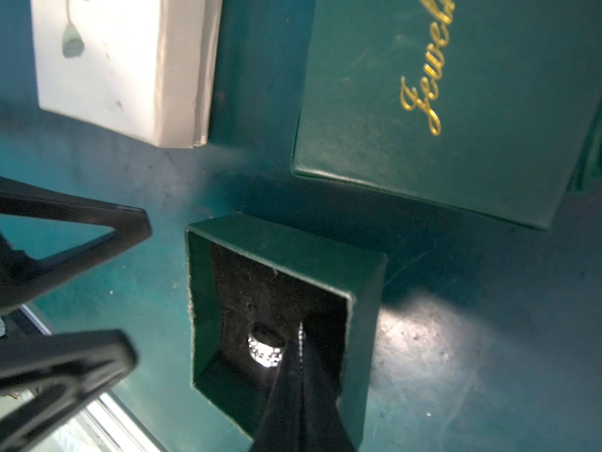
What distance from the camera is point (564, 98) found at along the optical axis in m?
0.07

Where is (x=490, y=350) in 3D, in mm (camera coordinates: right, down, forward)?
(76, 47, 106)

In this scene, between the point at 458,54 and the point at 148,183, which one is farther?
the point at 148,183

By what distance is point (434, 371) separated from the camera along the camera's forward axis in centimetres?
11.6

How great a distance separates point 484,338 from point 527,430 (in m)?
0.04

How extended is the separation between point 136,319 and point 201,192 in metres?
0.12

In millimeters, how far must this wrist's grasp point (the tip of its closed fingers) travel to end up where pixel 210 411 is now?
127

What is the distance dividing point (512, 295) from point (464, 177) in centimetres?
5.4

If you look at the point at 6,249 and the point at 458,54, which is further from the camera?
the point at 6,249

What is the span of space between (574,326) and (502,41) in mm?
95

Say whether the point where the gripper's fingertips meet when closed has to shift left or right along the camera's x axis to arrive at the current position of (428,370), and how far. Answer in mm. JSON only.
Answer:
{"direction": "right", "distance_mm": 54}

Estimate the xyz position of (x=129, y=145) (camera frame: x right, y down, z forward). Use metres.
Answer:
(-0.111, -0.049, 0.160)

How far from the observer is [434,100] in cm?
7.7

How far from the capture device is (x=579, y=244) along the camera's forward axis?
8.9cm

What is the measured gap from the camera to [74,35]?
0.11 meters

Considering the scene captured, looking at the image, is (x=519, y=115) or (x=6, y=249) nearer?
(x=519, y=115)

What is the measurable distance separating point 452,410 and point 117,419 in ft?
0.89

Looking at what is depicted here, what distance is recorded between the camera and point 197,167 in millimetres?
143

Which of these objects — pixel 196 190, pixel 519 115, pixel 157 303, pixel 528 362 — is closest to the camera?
pixel 519 115

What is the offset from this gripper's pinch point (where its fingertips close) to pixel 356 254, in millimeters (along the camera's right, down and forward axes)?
(21, -37, 12)

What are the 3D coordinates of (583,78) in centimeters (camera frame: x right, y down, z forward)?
(7.2, -3.5, 6.5)

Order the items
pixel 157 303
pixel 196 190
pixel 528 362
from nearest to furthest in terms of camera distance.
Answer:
pixel 528 362, pixel 196 190, pixel 157 303

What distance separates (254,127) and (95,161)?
0.440 feet

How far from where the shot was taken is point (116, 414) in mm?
224

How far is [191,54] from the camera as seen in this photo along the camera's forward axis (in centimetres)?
10.8

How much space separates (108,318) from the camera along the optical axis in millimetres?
206

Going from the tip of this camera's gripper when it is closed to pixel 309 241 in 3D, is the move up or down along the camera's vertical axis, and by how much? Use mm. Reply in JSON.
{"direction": "up", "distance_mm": 42}
